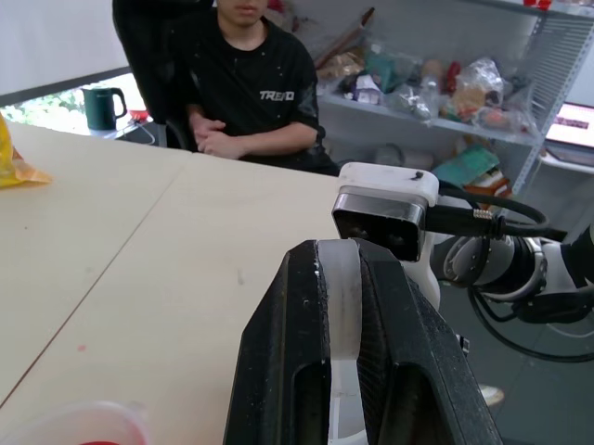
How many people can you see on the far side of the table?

There is one person on the far side of the table.

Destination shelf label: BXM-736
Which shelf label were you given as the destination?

The destination shelf label is BXM-736.

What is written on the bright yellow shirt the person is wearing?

The shirt is black rather than yellow, and it has light-coloured lettering on the chest that looks like 'TREND'.

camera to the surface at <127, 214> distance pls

About 0.494 m

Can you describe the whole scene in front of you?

I see a pale tabletop with my dark gripper fingers in the foreground and a white robot arm with black cables to the right. Someone is sitting on the far side, and behind them are shelves filled with plastic bags and assorted items. A dark mug stands at the upper left, and part of a screen shows at the right edge.

